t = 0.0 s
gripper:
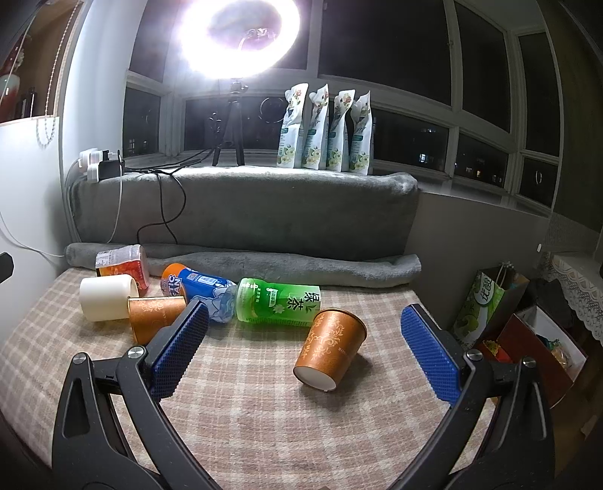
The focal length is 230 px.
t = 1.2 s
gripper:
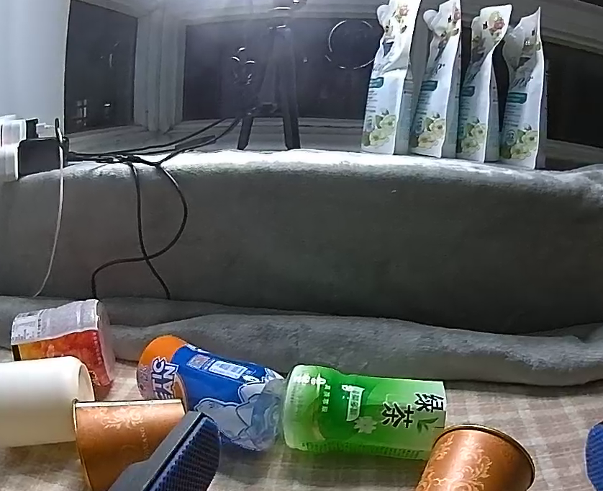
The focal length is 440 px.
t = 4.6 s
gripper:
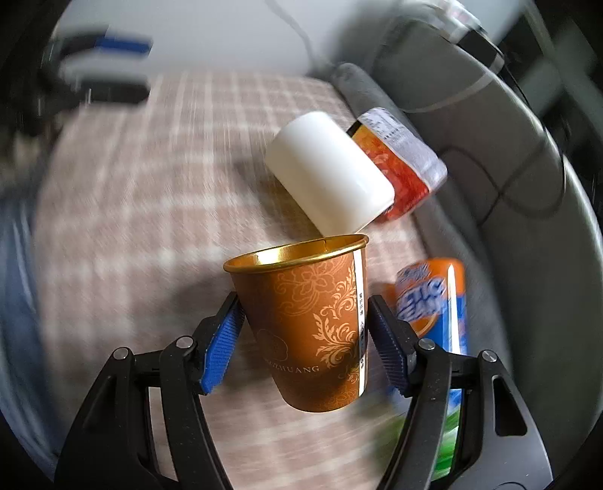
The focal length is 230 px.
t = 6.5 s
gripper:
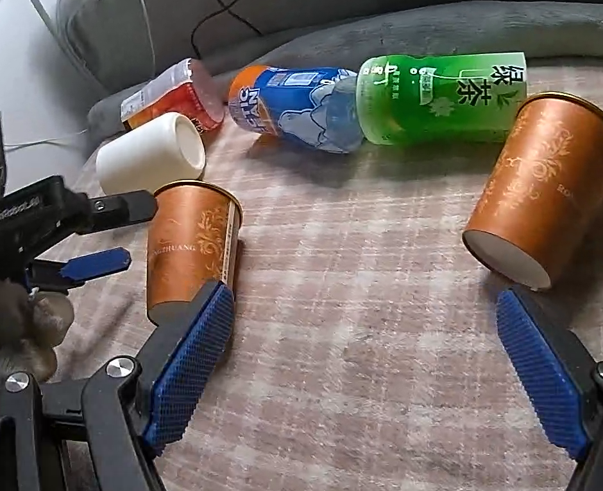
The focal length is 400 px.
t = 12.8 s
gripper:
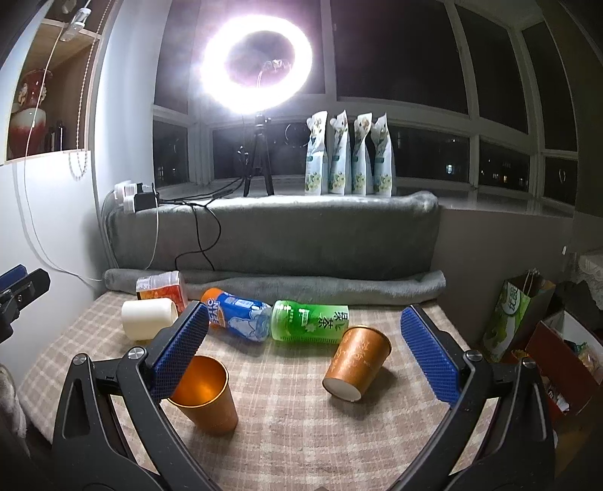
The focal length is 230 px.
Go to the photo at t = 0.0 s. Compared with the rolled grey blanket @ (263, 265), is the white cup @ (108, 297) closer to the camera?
Yes.

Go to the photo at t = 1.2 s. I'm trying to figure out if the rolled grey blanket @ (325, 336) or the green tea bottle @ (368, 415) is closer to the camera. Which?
The green tea bottle.

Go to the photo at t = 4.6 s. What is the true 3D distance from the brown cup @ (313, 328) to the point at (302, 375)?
2.6 cm.

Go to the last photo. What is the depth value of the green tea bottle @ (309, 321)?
32.0 cm.

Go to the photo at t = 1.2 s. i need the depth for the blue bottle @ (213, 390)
30.6 cm.

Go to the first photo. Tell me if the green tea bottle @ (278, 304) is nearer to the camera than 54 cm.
Yes.

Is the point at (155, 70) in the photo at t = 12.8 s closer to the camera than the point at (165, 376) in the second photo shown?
No.

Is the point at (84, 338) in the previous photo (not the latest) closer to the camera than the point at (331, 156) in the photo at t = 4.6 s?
No.

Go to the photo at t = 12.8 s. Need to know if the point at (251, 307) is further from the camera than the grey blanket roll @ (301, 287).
No.

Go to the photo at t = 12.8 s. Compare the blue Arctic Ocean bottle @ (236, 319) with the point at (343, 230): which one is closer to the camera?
The blue Arctic Ocean bottle @ (236, 319).

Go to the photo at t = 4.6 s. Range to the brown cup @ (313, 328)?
8.2 cm.

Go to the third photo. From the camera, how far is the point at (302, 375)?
8.7 cm.

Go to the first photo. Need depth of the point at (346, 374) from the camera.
24.5 cm.

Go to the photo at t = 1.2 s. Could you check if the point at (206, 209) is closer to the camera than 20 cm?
No.

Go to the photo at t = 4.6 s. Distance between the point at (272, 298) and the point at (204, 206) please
11.2 cm.

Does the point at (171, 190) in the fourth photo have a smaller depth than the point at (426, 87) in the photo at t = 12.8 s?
Yes.

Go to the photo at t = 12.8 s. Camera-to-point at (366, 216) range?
43.1 cm.

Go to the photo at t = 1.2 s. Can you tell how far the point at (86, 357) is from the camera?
35.9 cm.

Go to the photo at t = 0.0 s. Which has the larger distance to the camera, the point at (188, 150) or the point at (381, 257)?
The point at (188, 150).

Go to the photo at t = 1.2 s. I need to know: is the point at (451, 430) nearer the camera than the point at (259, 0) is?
Yes.

